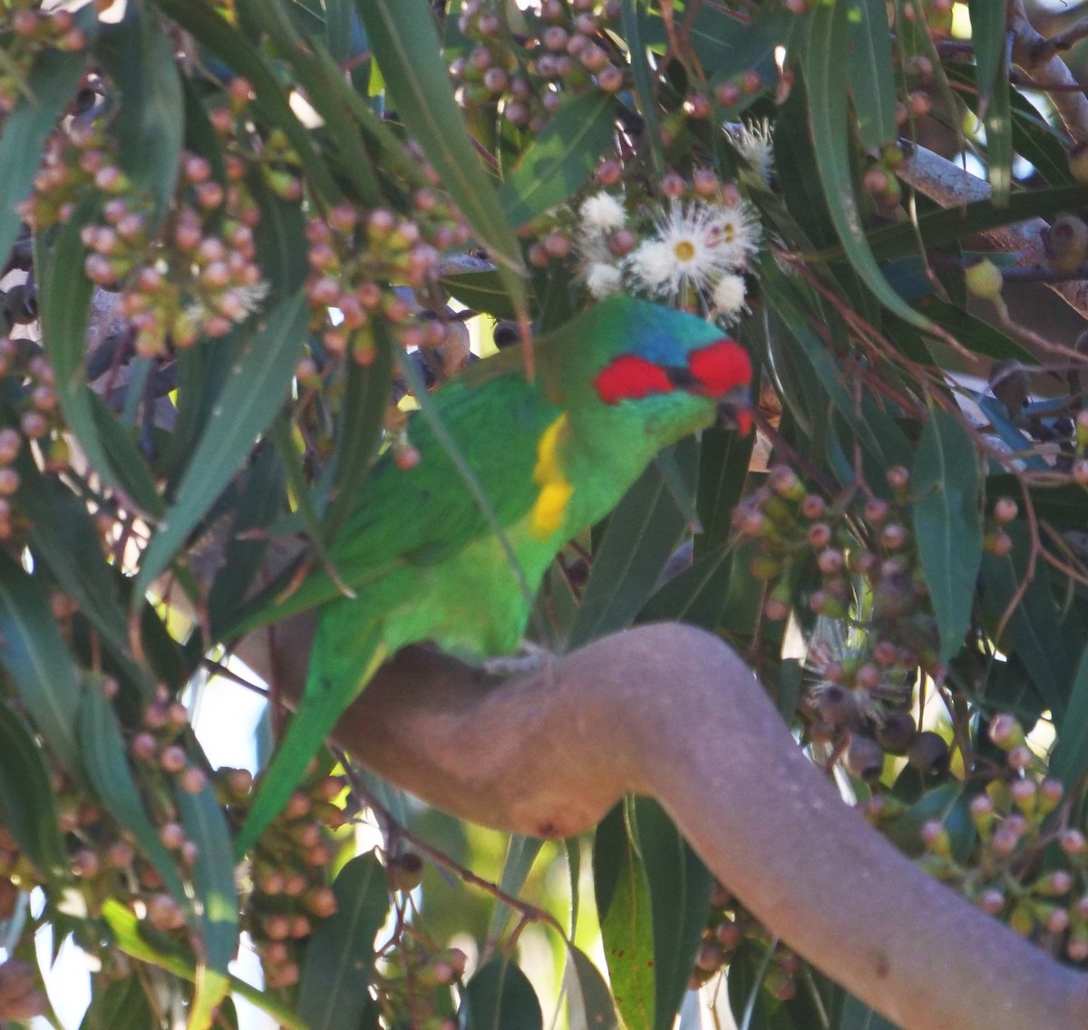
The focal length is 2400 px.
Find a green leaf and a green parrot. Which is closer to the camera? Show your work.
Green leaf: at (230, 429), depth ≈ 53.6 cm
Green parrot: at (526, 489), depth ≈ 70.1 cm
Depths: 53.6 < 70.1
Closer: green leaf
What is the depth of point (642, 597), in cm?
68.5
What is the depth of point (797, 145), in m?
0.71
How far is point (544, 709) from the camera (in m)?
0.58
